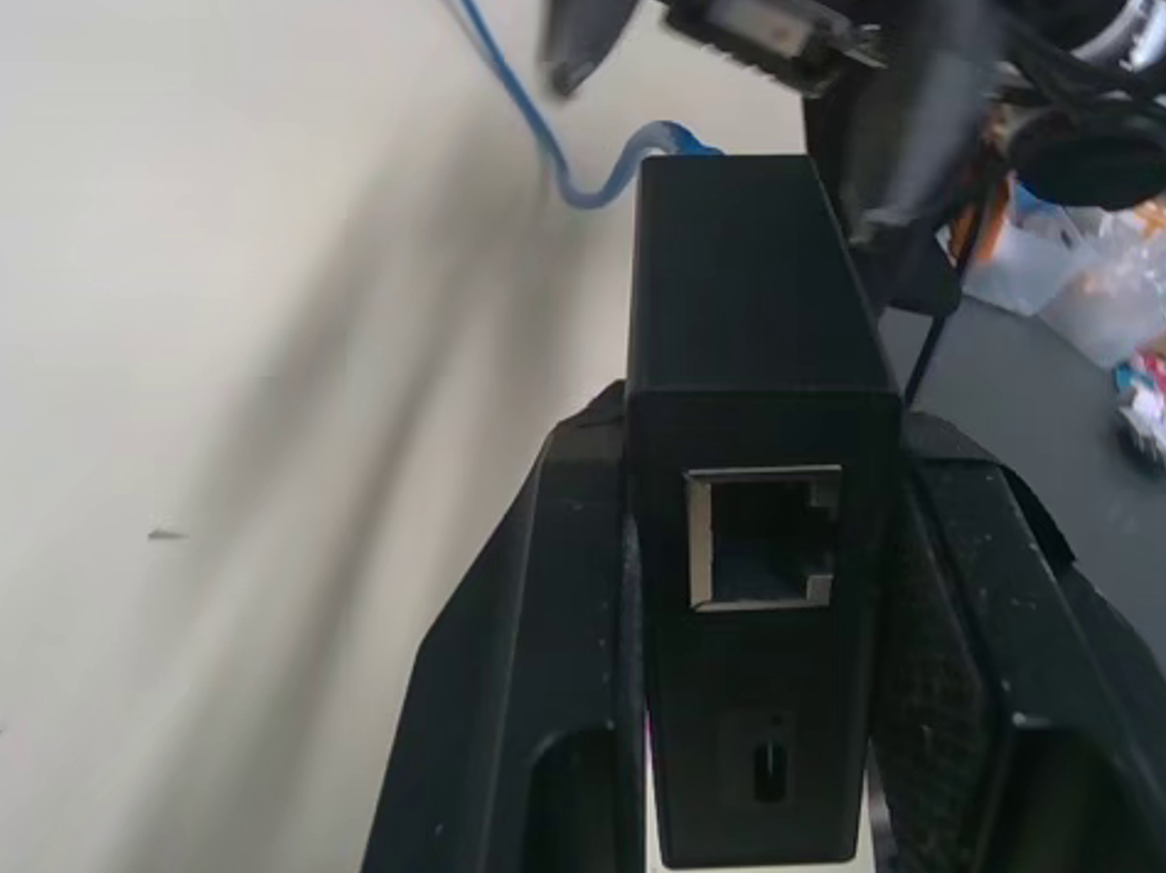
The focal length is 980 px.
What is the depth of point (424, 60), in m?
0.401
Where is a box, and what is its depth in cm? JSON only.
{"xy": [751, 488], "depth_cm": 7.5}
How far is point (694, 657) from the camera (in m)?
0.079
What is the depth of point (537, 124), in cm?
40.4
